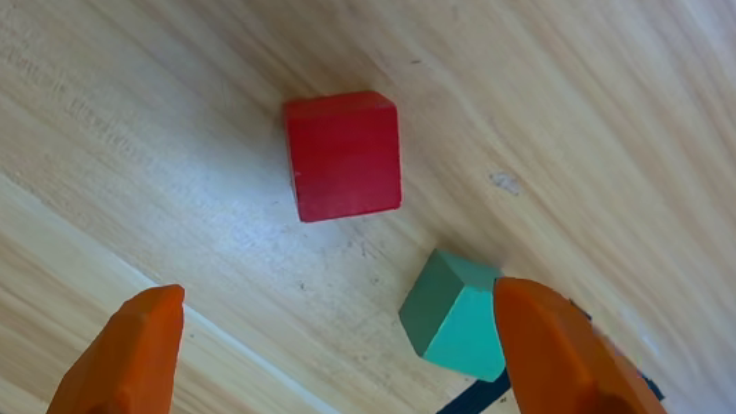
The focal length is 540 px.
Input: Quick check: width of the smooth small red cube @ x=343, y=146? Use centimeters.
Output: 4.0
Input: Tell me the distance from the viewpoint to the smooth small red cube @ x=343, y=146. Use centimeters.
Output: 19.5
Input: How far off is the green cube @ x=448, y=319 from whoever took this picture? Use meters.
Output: 0.232
